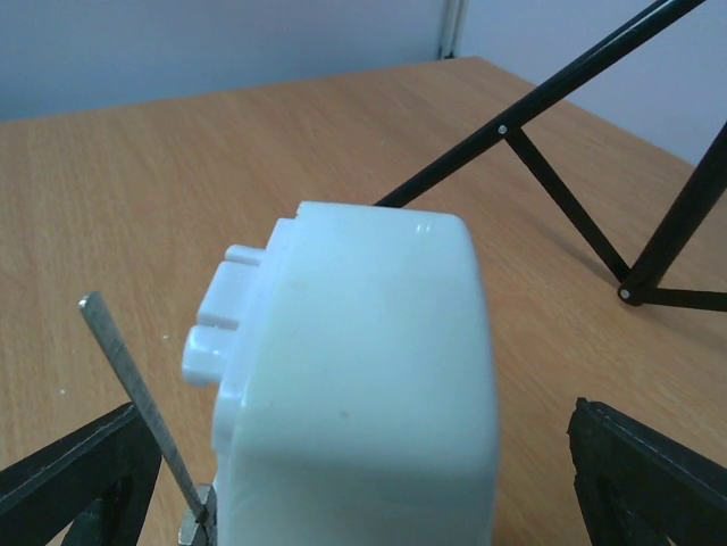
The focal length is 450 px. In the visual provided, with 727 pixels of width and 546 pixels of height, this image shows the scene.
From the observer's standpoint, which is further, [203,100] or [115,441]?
[203,100]

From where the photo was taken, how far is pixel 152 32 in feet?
1.775

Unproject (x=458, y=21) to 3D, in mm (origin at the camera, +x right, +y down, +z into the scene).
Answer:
(163, -412, 735)

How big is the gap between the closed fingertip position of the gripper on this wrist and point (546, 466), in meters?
0.188

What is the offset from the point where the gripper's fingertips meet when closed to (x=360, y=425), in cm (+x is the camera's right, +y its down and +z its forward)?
(-0.1, -1.9, -5.4)

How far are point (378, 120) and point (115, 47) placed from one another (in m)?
0.329

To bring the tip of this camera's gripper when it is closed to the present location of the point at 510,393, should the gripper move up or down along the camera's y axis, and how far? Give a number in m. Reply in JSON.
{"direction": "down", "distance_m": 0.041}

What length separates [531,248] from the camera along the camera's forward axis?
37.3cm

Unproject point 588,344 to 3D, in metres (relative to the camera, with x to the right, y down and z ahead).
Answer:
(0.155, 0.050, 0.302)

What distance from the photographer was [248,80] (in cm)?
63.4

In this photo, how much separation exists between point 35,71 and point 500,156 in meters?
0.539

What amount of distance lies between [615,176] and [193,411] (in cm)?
46.0

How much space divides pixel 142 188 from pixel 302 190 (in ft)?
0.471

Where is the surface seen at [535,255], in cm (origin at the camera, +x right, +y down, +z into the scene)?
(14.4, -1.2, 36.6)

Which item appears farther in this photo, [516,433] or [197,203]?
[197,203]

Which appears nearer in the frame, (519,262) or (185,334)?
(185,334)

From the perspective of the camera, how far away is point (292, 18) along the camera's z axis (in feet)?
2.021

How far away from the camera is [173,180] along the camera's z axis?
41.2 centimetres

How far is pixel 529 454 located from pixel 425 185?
16.8 cm

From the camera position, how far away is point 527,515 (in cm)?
21.9

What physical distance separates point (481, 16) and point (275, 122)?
1.365 feet

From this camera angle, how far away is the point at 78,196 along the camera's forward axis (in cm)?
38.7

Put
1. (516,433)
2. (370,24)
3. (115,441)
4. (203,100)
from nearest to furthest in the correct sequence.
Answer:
1. (115,441)
2. (516,433)
3. (203,100)
4. (370,24)

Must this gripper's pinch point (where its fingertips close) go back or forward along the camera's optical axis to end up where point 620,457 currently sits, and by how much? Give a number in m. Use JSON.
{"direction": "back", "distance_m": 0.019}

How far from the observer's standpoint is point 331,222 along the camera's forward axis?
0.202 feet

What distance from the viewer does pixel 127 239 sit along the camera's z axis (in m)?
0.350

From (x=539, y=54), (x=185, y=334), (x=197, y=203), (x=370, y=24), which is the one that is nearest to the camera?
(x=185, y=334)
